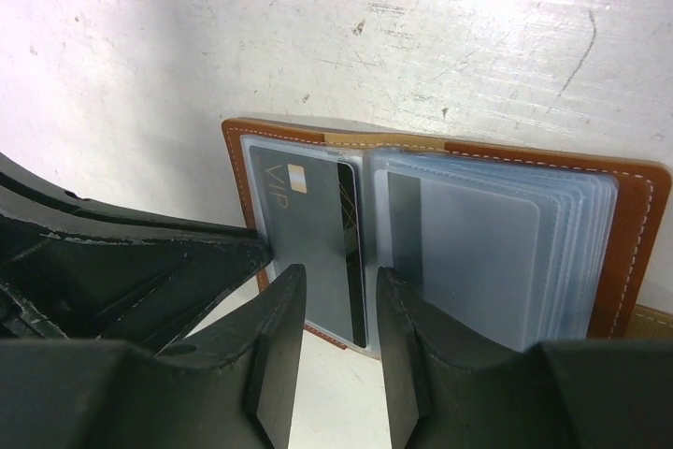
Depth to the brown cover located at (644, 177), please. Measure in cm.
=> It's 10.0 cm away.
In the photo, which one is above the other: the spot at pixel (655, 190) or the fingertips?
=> The spot at pixel (655, 190) appears above the fingertips in the photo.
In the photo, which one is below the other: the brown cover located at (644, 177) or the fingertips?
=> The fingertips appear below the brown cover located at (644, 177) in the photo.
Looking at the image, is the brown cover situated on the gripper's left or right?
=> Hmm, right.
